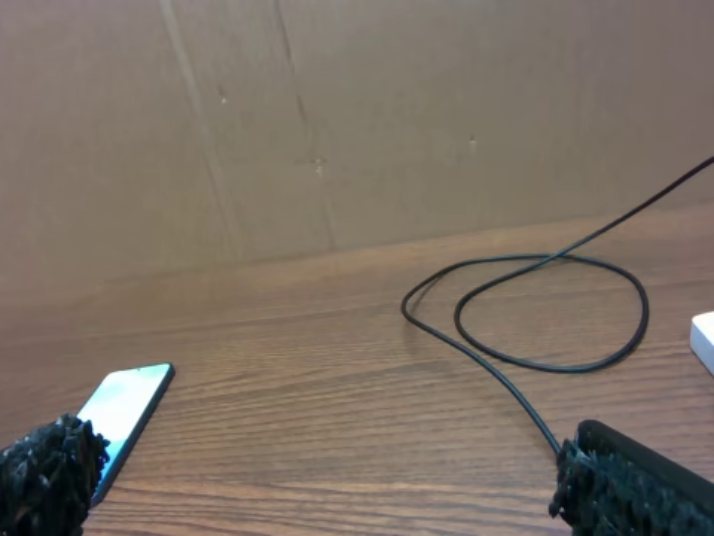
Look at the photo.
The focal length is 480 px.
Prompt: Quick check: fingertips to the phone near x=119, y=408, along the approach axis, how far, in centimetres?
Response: 26.1 centimetres

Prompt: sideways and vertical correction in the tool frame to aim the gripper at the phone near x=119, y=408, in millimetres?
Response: left by 194 millimetres / down by 220 millimetres

